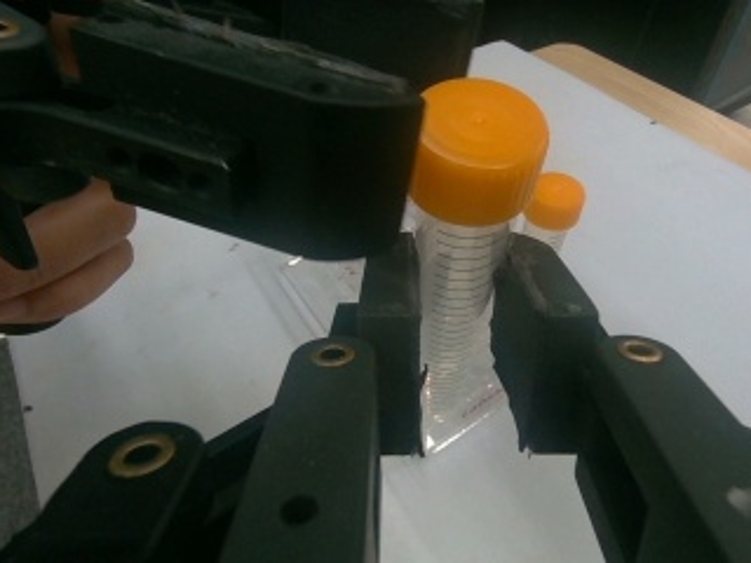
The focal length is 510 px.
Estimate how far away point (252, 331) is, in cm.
28.5
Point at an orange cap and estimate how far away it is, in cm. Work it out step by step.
Position in the image: (484, 134)
Endpoints: (472, 223), (490, 81)
Span in the image = sqrt((490 - 472)**2 + (223 - 81)**2) = 143 px
Physical span ~ 1.9 cm
Depth = focal length * physical span / span in the image = 510 * 1.9 / 143 = 6.8 cm
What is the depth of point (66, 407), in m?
0.250
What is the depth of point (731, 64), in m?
1.443
